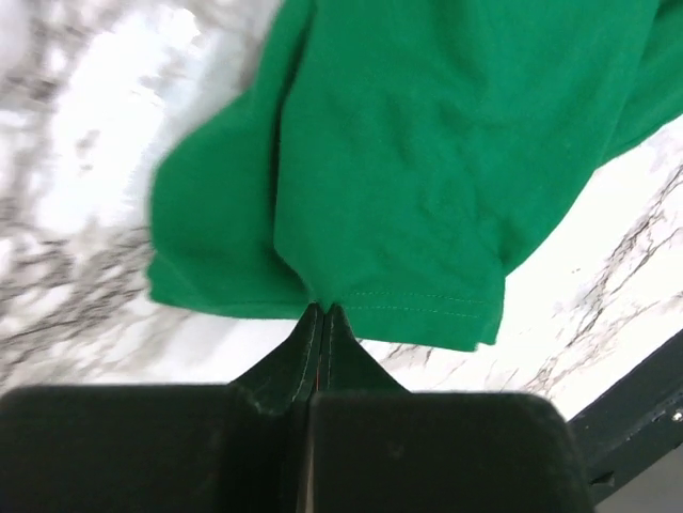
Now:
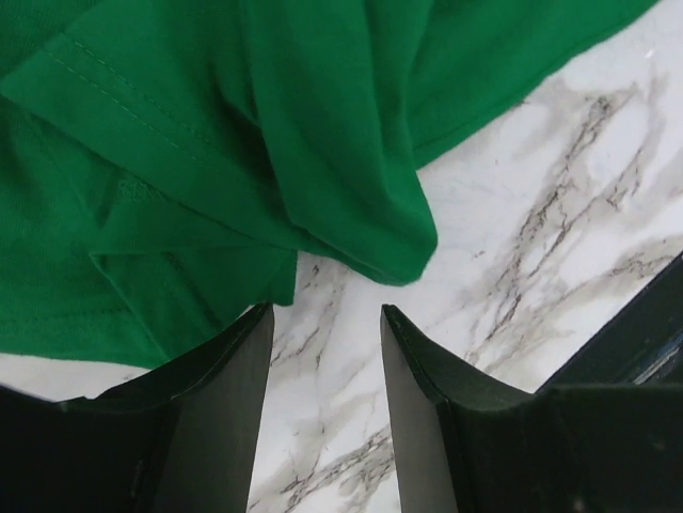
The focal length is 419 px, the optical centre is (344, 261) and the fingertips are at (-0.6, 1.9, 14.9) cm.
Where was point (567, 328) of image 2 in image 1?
[635, 341]
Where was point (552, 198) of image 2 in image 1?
[643, 226]
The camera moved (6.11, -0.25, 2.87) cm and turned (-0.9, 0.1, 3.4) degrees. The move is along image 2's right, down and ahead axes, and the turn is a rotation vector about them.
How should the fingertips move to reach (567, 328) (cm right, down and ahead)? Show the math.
Same point in image 1: (635, 341)
Lens distortion: small
Without the rotation = (635, 341) rotated by (0.9, -0.1, -3.4) degrees = (637, 317)
Disparity in x = 637 - 567 = 70 px
Pixels from centre = 637 - 344 = 293 px
Depth = (focal length × move right - pixels from centre × move ahead) / disparity = (419 × 6.11 - 293 × 2.87) / 70 = (2560.09 - 840.91) / 70 = 1719.18 / 70 = 24.6 cm
Right of the camera = (x - centre x) × depth / focal length = (567 - 344) × 24.6 / 419 = 13.1 cm
Down from the camera = (y - centre y) × depth / focal length = (328 - 261) × 24.6 / 419 = 3.9 cm
From the fingertips = (right, down, depth) - fingertips = (13.1, 3.9, 24.6) - (-0.6, 1.9, 14.9) = (13.7, 2.0, 9.7) cm
Is that point where the fingertips would close? no
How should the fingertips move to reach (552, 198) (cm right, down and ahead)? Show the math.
Same point in image 1: (643, 226)
Lens distortion: small
Without the rotation = (643, 226) rotated by (0.9, -0.1, -3.4) degrees = (640, 202)
Disparity in x = 640 - 552 = 88 px
Pixels from centre = 640 - 344 = 296 px
Depth = (focal length × move right - pixels from centre × move ahead) / disparity = (419 × 6.11 - 296 × 2.87) / 88 = (2560.09 - 849.52) / 88 = 1710.57 / 88 = 19.4 cm
Right of the camera = (x - centre x) × depth / focal length = (552 - 344) × 19.4 / 419 = 9.6 cm
Down from the camera = (y - centre y) × depth / focal length = (198 - 261) × 19.4 / 419 = -2.9 cm
From the fingertips = (right, down, depth) - fingertips = (9.6, -2.9, 19.4) - (-0.6, 1.9, 14.9) = (10.2, -4.8, 4.5) cm
Is that point where the fingertips would close? no
